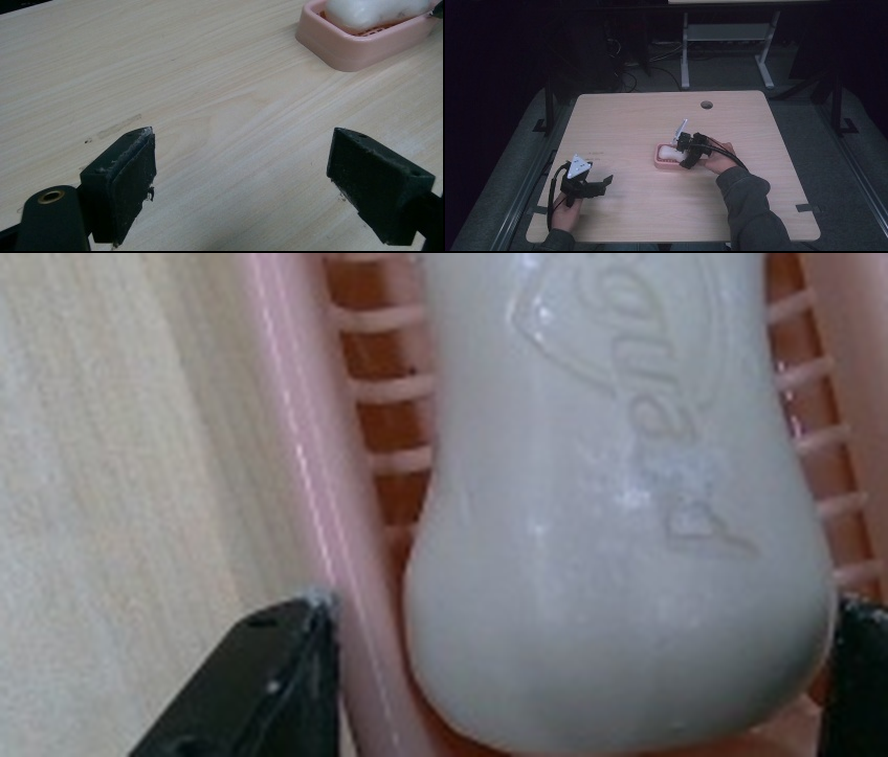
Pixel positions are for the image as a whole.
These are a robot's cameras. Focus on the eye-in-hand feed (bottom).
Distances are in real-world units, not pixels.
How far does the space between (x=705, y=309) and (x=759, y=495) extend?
21 mm

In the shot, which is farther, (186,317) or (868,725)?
(186,317)

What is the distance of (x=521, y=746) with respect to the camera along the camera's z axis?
0.335 ft

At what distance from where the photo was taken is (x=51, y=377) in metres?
0.138

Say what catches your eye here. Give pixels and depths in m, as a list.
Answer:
- pink soap dish (336, 514): 0.107 m
- white soap bar (592, 448): 0.097 m

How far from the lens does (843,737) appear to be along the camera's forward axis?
0.086 meters

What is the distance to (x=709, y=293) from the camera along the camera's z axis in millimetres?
100

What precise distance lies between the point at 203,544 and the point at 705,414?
0.250ft

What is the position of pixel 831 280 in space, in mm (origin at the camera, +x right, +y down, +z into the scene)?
(53, -30, 124)

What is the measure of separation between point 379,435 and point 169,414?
0.039 meters

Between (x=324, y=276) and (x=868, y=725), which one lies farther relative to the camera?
(x=324, y=276)

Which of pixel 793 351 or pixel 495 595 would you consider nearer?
pixel 495 595

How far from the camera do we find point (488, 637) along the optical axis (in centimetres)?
9.8

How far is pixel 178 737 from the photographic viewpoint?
0.068 m

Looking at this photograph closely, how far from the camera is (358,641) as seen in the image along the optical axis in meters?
0.106

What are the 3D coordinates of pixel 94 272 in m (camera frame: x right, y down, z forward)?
(-0.051, -0.034, 0.141)

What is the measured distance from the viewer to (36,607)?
5.25 inches

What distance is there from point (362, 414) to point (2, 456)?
5.7 centimetres
